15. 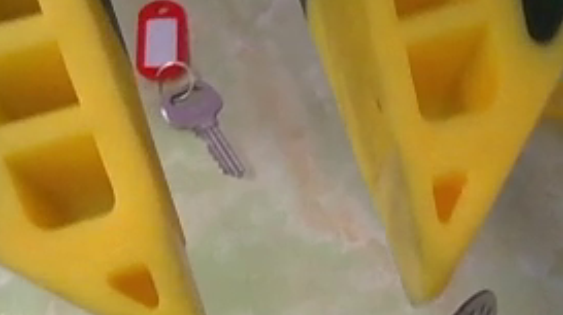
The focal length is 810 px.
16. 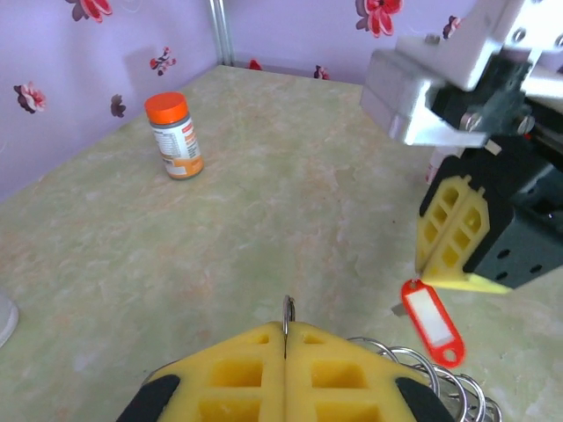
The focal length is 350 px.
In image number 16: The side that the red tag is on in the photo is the right.
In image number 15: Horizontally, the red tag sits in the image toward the left.
